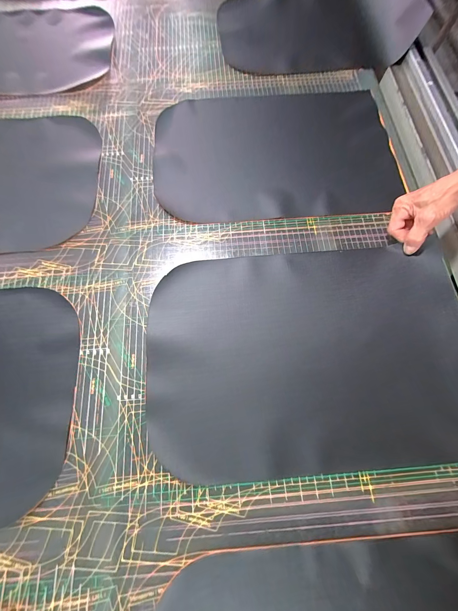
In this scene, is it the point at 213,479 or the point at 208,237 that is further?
the point at 208,237

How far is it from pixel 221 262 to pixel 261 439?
0.273 meters

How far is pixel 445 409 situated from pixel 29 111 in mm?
934

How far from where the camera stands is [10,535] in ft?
1.007

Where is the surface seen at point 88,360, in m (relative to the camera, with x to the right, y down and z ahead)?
(-0.210, 0.083, 0.376)

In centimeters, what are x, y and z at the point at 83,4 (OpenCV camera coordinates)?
(-37.3, -77.3, 64.2)

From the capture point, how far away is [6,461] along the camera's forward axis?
1.080ft

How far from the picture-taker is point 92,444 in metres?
0.341

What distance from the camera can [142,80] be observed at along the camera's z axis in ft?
1.823

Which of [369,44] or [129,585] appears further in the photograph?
[369,44]

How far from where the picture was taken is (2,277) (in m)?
0.416

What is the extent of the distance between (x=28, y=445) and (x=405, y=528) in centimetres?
49.9

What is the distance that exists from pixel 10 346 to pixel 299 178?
1.875 feet

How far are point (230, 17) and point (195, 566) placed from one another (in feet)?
3.471

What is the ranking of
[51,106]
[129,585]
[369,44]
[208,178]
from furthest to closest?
[369,44], [51,106], [208,178], [129,585]

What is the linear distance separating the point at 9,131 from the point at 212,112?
424 mm

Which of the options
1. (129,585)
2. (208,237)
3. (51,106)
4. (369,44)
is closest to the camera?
(129,585)

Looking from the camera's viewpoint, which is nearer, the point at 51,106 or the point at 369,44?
the point at 51,106

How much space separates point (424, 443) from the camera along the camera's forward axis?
338mm

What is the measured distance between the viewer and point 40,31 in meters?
0.620

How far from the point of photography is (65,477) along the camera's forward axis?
327 mm

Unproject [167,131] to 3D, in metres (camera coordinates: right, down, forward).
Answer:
(-0.127, -0.361, 0.519)

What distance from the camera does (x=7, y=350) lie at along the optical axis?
0.375 metres
